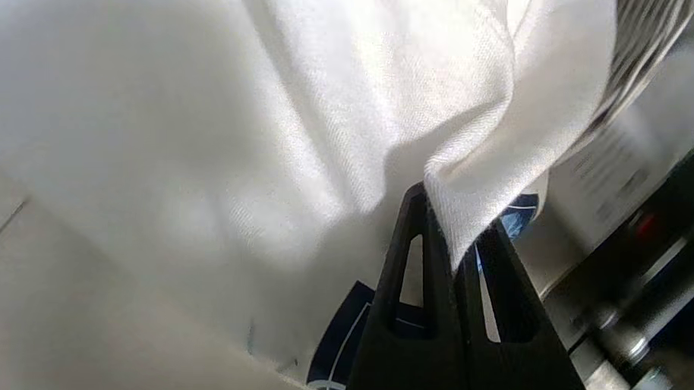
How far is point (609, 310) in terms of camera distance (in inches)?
18.07

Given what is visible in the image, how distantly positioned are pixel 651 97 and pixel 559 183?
0.10 meters

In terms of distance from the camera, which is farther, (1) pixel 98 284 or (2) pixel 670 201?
(1) pixel 98 284

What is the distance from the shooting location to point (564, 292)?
44.0cm

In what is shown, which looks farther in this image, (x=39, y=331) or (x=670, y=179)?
(x=39, y=331)

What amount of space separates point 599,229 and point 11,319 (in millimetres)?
637

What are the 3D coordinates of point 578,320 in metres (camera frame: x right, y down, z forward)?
(0.220, 0.120, 0.453)

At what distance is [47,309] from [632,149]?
64.3 cm

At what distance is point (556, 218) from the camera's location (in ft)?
1.38

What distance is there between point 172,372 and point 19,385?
0.17m

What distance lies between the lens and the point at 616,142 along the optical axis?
406 mm

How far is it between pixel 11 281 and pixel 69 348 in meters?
0.10

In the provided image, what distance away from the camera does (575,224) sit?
42.3cm

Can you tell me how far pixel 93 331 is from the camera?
24.31 inches

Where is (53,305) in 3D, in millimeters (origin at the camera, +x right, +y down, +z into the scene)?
(-335, 128, 603)

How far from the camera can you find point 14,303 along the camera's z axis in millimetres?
596

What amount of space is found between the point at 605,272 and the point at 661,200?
0.08 metres

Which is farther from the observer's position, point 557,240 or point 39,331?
point 39,331

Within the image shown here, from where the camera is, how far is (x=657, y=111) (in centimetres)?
40.4

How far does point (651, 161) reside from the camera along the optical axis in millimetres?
415

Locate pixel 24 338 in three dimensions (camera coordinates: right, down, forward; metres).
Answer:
(-0.369, 0.166, 0.606)
